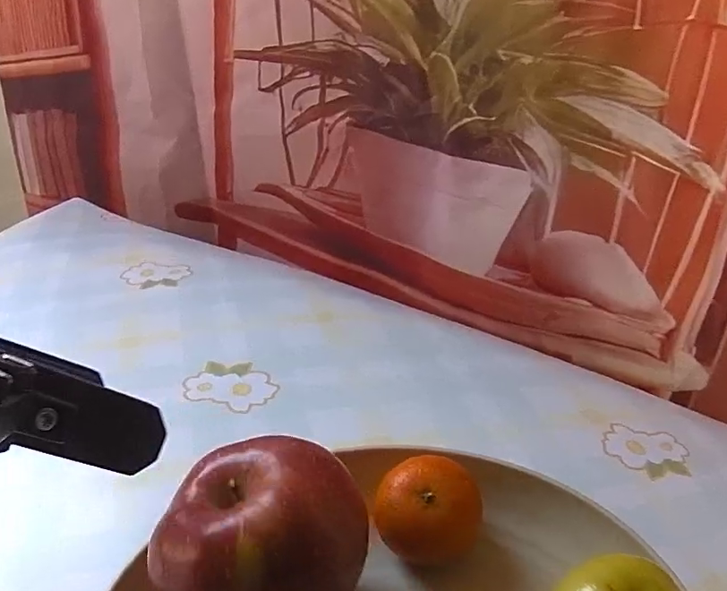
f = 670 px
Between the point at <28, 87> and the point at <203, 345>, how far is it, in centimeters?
approx. 46.9 centimetres

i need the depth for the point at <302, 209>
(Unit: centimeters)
approx. 55.0 centimetres

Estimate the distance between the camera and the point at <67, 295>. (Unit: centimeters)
approx. 40.2 centimetres

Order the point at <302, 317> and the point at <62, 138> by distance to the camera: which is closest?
the point at <302, 317>

